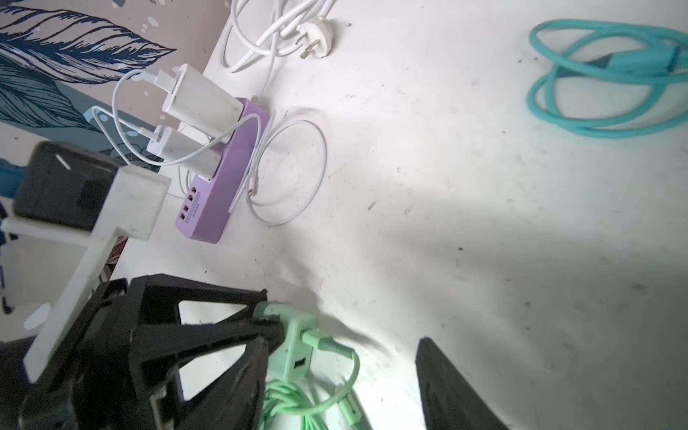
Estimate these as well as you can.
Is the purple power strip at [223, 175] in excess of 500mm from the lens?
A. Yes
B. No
B

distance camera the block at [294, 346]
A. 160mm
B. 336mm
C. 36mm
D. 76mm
A

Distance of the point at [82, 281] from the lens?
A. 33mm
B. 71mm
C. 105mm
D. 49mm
C

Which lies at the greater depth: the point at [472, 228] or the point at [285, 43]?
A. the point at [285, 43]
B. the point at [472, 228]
A

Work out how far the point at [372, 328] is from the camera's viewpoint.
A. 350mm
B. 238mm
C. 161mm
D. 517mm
C

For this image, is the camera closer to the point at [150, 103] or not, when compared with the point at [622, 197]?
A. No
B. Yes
A

